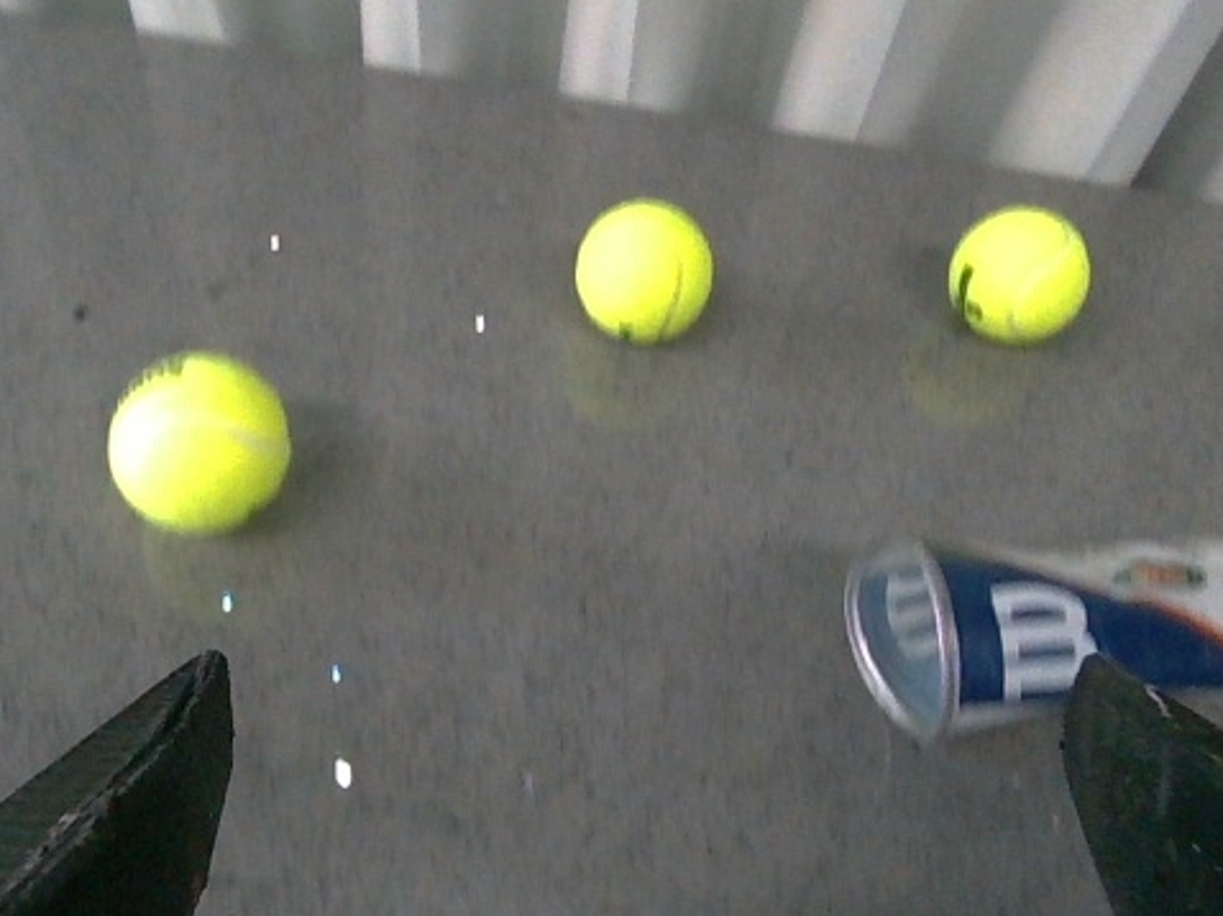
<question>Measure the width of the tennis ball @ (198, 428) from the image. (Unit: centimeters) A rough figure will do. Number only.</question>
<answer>7</answer>
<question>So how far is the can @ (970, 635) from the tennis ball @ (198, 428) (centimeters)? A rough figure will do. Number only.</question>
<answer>28</answer>
